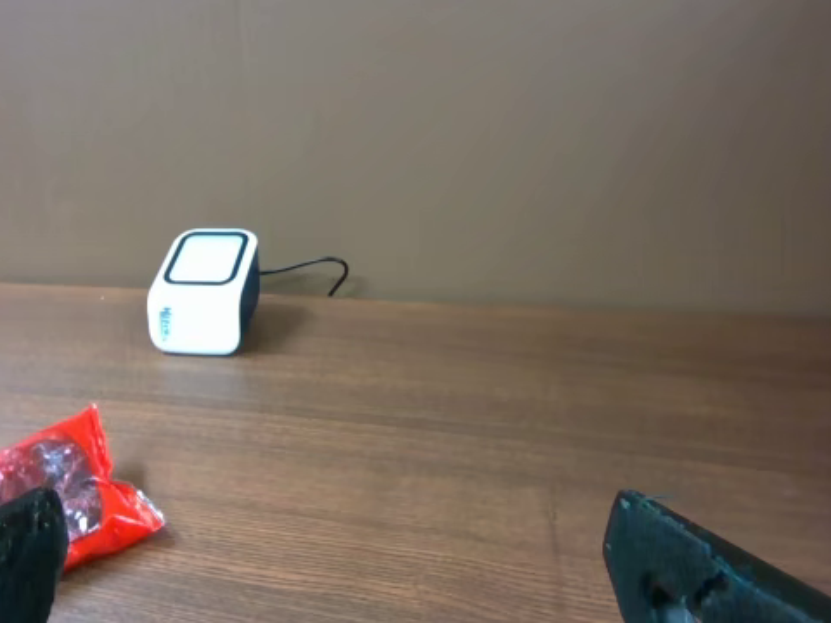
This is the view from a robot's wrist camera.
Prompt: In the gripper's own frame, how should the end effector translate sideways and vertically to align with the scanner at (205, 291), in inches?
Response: 4.8in left and 5.0in down

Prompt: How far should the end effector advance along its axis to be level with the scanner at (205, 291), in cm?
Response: 40.0cm

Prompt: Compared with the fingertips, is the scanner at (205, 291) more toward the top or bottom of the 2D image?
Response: top

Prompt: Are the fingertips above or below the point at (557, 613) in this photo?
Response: above

